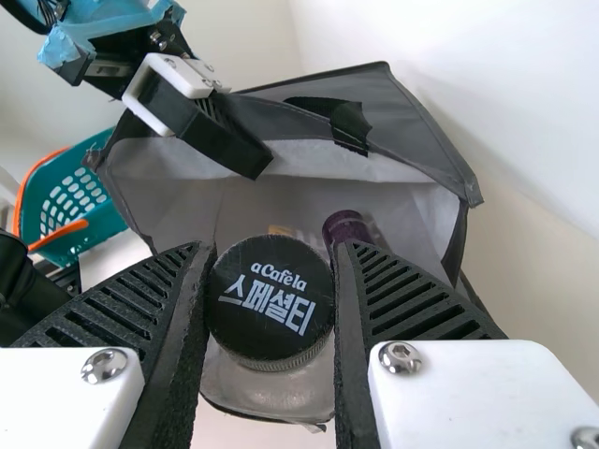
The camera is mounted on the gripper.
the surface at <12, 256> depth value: 18.1 inches
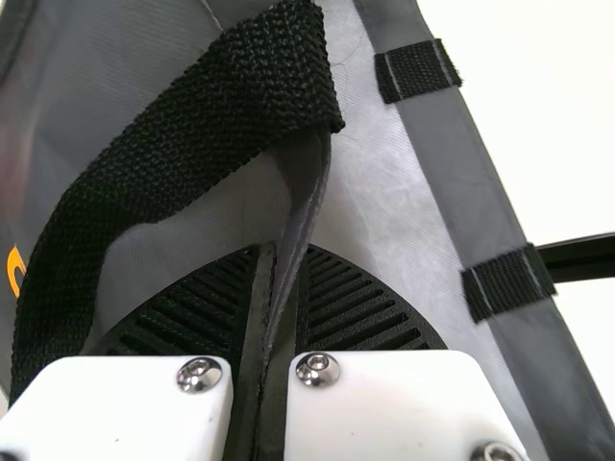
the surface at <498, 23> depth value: 15.6 inches
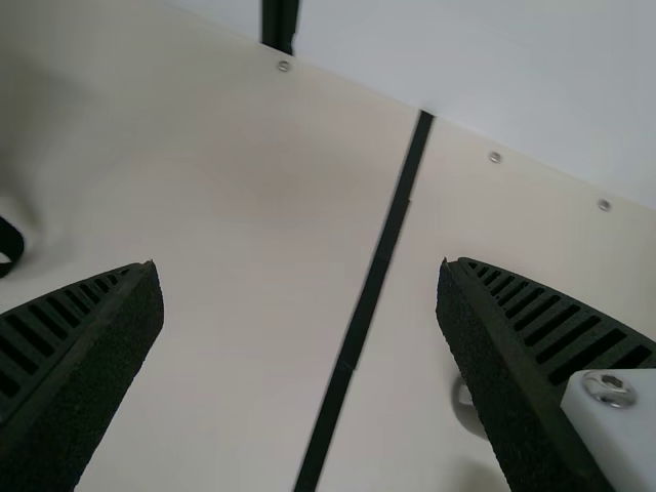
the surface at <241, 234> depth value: 14.6 inches
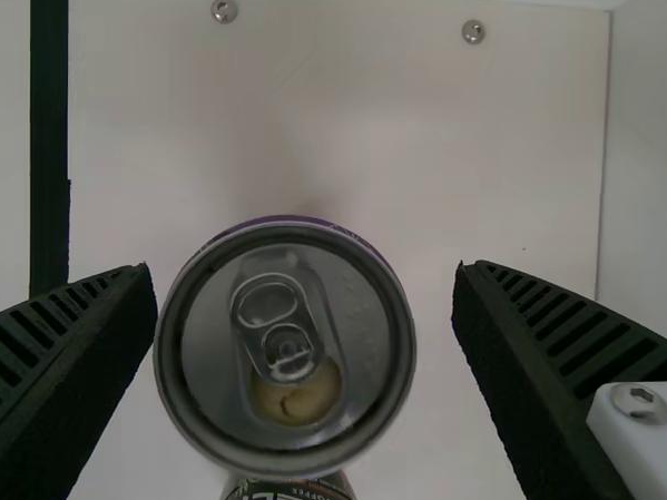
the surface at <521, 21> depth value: 9.7 inches
